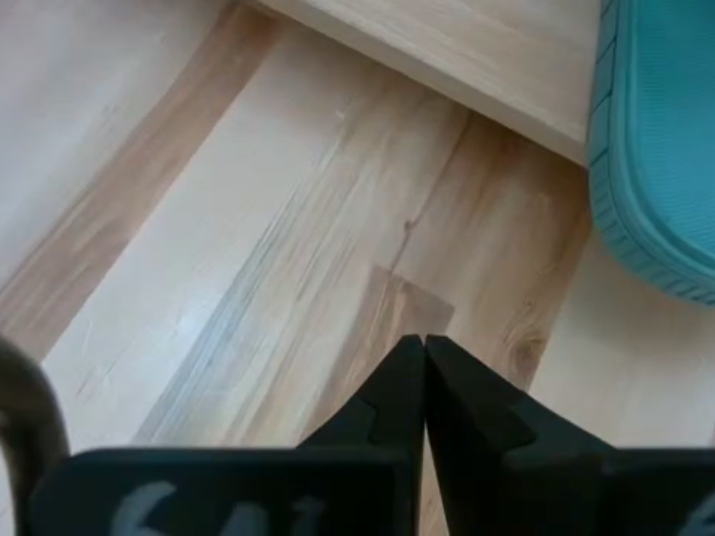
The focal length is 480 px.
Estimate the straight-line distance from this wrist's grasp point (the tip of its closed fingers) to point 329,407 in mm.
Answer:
96

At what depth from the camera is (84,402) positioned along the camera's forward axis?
0.599 ft

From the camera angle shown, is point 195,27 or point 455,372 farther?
point 195,27

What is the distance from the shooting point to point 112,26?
0.228 m

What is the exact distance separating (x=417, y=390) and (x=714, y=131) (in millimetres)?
169

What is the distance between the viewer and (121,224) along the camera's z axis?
0.203m

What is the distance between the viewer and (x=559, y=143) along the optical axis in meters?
0.194

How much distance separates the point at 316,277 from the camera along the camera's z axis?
207mm

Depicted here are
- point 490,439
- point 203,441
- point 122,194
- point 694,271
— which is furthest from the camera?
point 122,194

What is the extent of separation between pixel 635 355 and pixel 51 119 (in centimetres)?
28.0

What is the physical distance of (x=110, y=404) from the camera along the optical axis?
183 millimetres

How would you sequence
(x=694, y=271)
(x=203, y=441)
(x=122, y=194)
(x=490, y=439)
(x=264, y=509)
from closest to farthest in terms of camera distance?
(x=264, y=509), (x=490, y=439), (x=694, y=271), (x=203, y=441), (x=122, y=194)

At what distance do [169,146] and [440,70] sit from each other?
120 mm

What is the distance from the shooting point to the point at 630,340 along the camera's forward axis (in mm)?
219

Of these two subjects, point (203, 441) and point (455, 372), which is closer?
point (455, 372)

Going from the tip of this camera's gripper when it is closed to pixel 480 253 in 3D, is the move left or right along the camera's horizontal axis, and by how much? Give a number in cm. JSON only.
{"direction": "right", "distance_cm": 4.1}

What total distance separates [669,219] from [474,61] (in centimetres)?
9.7

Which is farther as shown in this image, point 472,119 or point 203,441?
point 472,119

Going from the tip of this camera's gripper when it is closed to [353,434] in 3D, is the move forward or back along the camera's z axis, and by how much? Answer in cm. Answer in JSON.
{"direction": "back", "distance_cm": 4.7}

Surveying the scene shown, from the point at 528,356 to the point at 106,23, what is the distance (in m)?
0.245

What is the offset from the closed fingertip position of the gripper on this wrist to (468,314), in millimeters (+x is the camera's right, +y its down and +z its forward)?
(33, 1, 103)

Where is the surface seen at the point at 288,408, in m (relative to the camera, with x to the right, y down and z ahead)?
(-0.027, 0.055, 0.191)

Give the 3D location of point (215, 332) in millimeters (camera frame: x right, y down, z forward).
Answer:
(-57, 26, 196)

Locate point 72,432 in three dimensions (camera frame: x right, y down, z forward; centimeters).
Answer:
(-10.4, 6.0, 17.9)

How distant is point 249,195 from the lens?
8.41 inches

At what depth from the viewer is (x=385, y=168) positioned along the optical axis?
22.6 cm

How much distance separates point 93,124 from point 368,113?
0.122m
